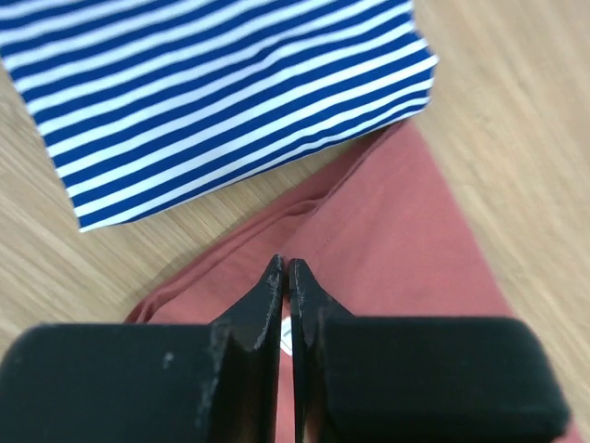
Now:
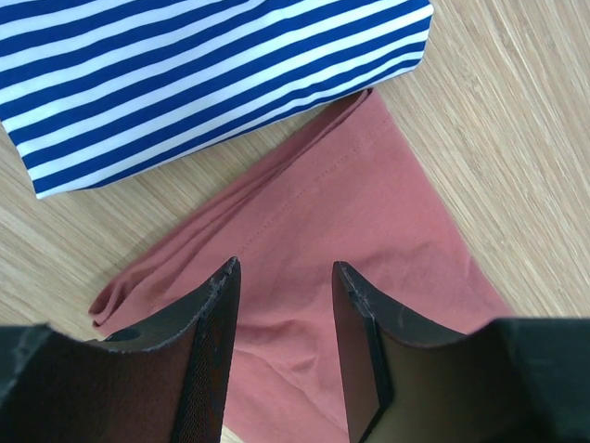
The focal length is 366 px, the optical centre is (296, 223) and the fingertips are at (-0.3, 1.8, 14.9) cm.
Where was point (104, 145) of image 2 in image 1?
[137, 187]
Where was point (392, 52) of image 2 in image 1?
[397, 100]
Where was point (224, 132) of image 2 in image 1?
[241, 174]
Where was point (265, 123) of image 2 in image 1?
[279, 164]
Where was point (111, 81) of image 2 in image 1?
[143, 133]
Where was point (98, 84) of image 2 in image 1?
[133, 137]
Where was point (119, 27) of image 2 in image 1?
[150, 88]
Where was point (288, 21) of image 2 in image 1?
[298, 77]
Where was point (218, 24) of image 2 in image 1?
[235, 83]
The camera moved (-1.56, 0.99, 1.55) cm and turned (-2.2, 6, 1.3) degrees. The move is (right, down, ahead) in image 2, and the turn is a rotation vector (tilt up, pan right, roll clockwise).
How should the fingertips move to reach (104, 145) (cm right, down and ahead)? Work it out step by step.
Same point in image 1: (137, 187)
Lens distortion: small
Corrected for the turn = (137, 187) rotated by (2.2, -6, -1.3) degrees = (87, 175)
Shift in y = 175 − 145 = 30 px
Pixels from centre = 175 − 223 = -48 px
Depth = (focal length × move down − pixels from centre × move ahead) ÷ shift = (366 × 0.99 − (-48) × 1.55) ÷ 30 = (362.34 − (-74.4)) ÷ 30 = 436.74 ÷ 30 = 14.6 cm
Right of the camera = (x − centre x) × depth ÷ focal length = (104 − 296) × 14.6 ÷ 366 = -7.7 cm
Down from the camera = (y − centre y) × depth ÷ focal length = (145 − 223) × 14.6 ÷ 366 = -3.1 cm
Offset = (right, down, depth) − fingertips = (-7.7, -3.1, 14.6) − (-0.3, 1.8, 14.9) = (-7.4, -4.9, -0.3) cm
Would the fingertips close on that exact spot? no
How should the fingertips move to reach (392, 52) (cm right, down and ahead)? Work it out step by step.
Same point in image 1: (397, 100)
Lens distortion: small
Corrected for the turn = (397, 100) rotated by (2.2, -6, -1.3) degrees = (355, 85)
Shift in x = 355 − 392 = -37 px
Pixels from centre = 355 − 296 = 59 px
Depth = (focal length × move right − pixels from centre × move ahead) ÷ shift = (366 × (-1.56) − 59 × 1.55) ÷ (-37) = (-570.96 − 91.45) ÷ (-37) = -662.41 ÷ (-37) = 17.9 cm
Right of the camera = (x − centre x) × depth ÷ focal length = (392 − 296) × 17.9 ÷ 366 = 4.7 cm
Down from the camera = (y − centre y) × depth ÷ focal length = (52 − 223) × 17.9 ÷ 366 = -8.4 cm
Offset = (right, down, depth) − fingertips = (4.7, -8.4, 17.9) − (-0.3, 1.8, 14.9) = (5.0, -10.2, 3.0) cm
Would the fingertips close on that exact spot? no
